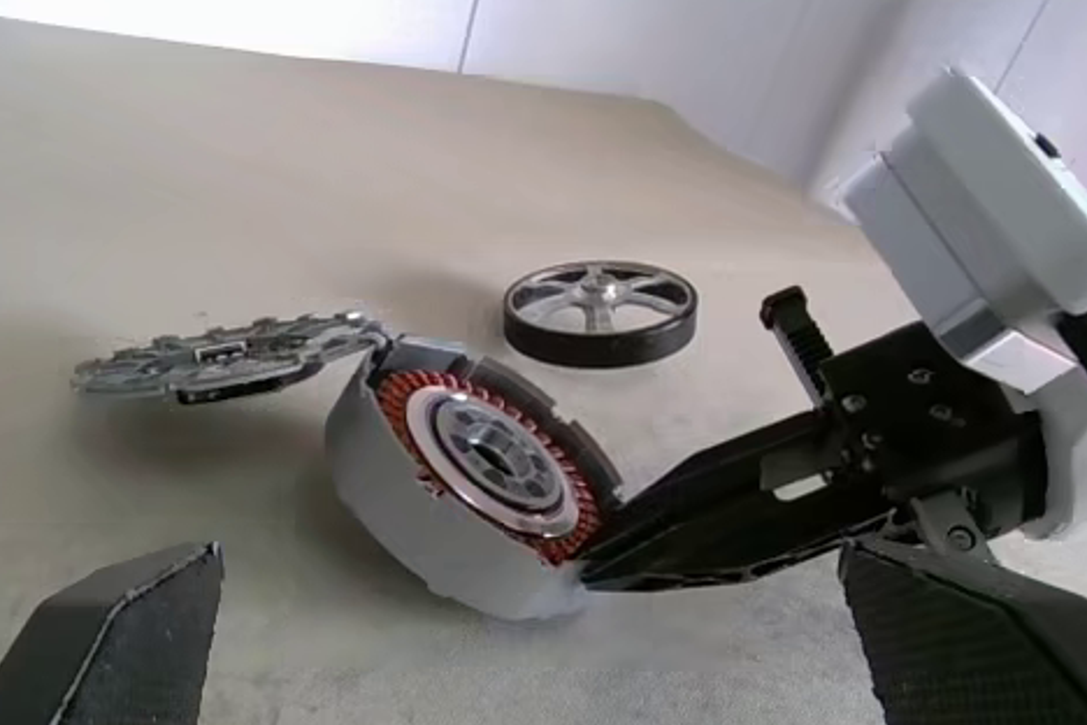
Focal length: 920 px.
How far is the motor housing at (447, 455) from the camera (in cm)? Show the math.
Physical span: about 8.3 cm
Edge pixels: (354, 372), (577, 571)
Apparent span = sqrt((577 - 354)^2 + (571 - 372)^2) = 299 px
Distance from the camera = focal length * physical span / apparent span = 920 * 8.3 / 299 = 25.5 cm
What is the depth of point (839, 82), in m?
0.916
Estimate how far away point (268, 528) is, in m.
0.257
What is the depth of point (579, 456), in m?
0.288
